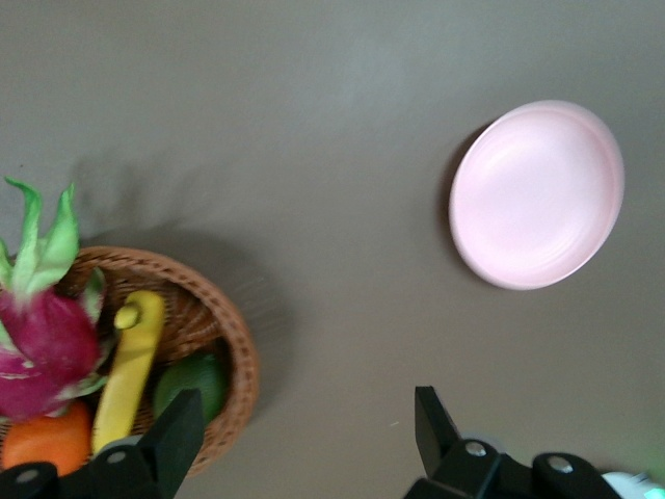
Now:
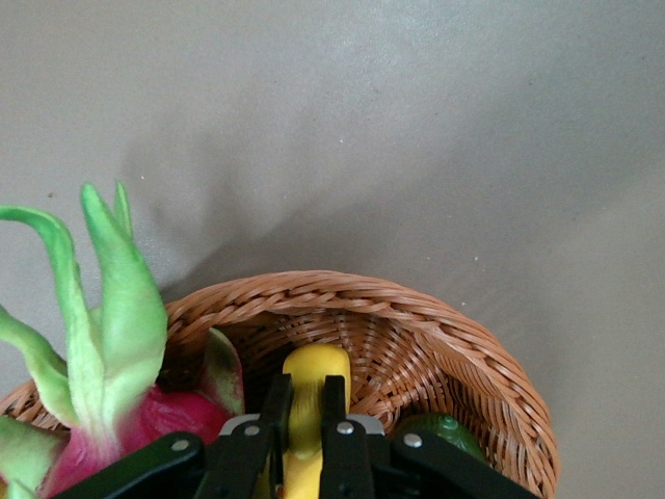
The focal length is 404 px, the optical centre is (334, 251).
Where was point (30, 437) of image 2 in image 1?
out of view
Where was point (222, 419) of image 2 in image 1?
[85, 317]
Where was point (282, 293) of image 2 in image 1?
[138, 260]
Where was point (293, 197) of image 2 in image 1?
[169, 214]
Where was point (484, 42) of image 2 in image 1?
[294, 170]
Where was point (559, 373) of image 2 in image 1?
[295, 360]
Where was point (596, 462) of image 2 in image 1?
[306, 420]
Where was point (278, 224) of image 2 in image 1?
[156, 226]
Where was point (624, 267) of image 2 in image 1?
[343, 309]
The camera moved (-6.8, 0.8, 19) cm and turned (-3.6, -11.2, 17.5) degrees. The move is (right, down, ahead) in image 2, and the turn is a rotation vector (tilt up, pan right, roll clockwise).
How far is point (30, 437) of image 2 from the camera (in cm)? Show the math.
Same point in image 1: out of view, so can't triangulate
Depth ≈ 16.9 cm
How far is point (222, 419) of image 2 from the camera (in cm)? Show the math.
Same point in image 1: (85, 317)
Lens distortion: small
Corrected for the turn = (85, 317) rotated by (3.6, 11.2, -17.5) degrees = (208, 340)
Disparity in y = 340 − 419 = -79 px
Pixels from centre = 340 − 251 = 89 px
Depth = (focal length × move down − pixels from centre × move ahead) / disparity = (404 × 0.8 − 89 × 19) / (-79) = (323.2 − 1691) / (-79) = -1367.8 / (-79) = 17.3 cm
